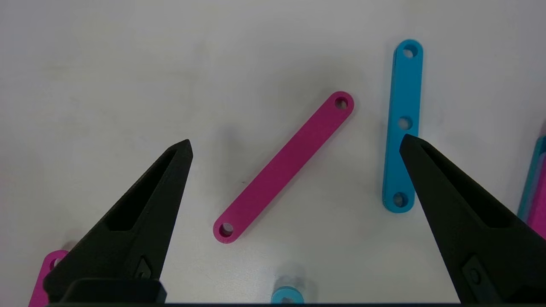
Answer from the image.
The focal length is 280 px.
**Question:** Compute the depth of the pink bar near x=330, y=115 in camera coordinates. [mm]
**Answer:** Looks like 183 millimetres.

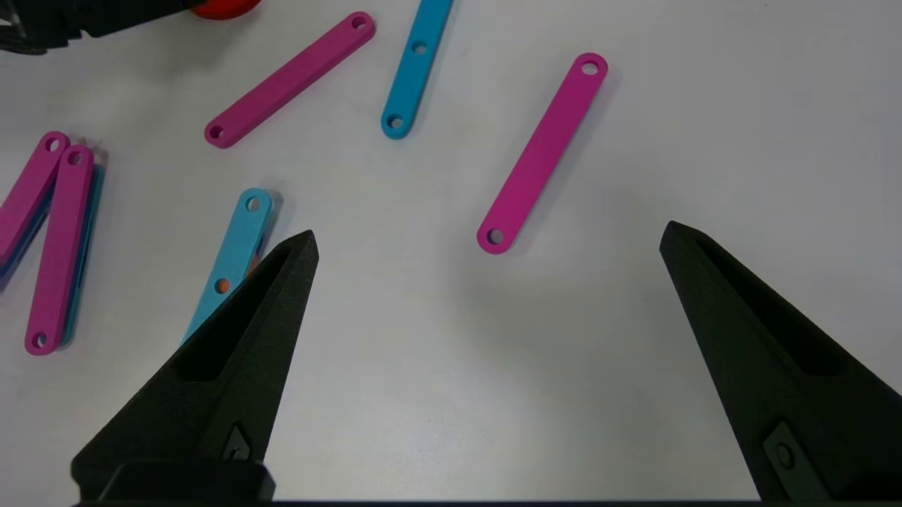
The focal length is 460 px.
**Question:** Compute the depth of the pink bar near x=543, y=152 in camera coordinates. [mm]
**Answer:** Looks like 253 millimetres.

